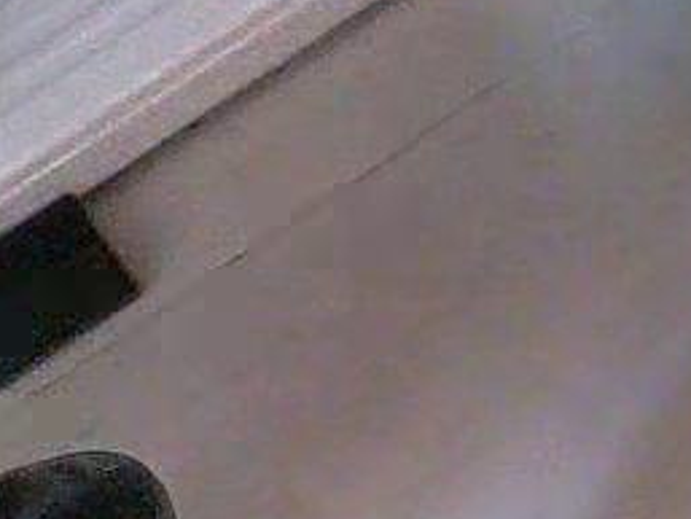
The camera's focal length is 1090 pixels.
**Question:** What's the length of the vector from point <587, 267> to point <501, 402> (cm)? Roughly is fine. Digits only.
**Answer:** 10

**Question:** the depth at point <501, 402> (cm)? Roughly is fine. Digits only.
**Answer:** 65

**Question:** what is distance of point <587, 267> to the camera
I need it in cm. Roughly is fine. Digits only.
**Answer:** 67

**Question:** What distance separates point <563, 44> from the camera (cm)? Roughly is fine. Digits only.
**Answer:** 70

